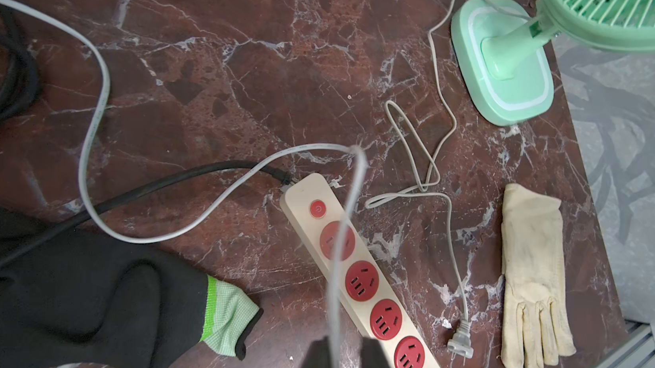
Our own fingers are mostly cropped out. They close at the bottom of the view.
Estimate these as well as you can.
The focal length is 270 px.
lateral move to align with the cream glove @ [534, 328]: 26.7 centimetres to the right.
claw tip to the green desk fan @ [621, 8] distance: 36.3 centimetres.
the red button @ [318, 209] L-R distance from jaws: 2.5 centimetres to the left.
